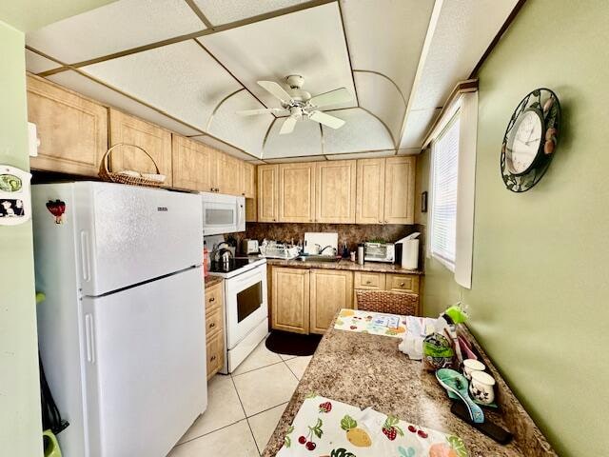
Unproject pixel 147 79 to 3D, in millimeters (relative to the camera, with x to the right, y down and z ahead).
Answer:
(-998, -944, 1564)

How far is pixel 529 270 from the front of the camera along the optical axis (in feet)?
2.74

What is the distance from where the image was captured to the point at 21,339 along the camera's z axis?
101 cm

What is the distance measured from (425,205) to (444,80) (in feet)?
4.81

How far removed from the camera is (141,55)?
1.39 metres

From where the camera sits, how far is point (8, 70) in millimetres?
954

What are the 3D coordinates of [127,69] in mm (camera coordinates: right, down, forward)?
(-1036, -935, 1448)

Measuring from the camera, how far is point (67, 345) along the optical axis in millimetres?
1233

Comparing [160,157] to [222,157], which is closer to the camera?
[160,157]

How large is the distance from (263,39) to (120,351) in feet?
6.07

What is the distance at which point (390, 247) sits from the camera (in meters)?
3.07

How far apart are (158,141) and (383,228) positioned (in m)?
2.76

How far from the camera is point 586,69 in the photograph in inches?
24.4

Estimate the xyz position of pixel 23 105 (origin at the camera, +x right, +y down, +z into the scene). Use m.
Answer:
(-1.15, -0.50, 1.01)

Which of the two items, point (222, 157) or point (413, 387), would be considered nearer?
point (413, 387)

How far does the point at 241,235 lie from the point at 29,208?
2.79 metres

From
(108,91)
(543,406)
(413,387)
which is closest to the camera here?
(543,406)

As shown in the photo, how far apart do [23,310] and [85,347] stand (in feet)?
1.03

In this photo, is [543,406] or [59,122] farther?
[59,122]

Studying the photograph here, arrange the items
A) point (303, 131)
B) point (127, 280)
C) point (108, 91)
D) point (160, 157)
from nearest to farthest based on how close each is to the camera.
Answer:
1. point (127, 280)
2. point (108, 91)
3. point (160, 157)
4. point (303, 131)

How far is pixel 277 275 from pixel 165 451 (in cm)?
190

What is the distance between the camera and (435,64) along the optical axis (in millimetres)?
1188

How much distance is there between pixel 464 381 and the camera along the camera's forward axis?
988 millimetres
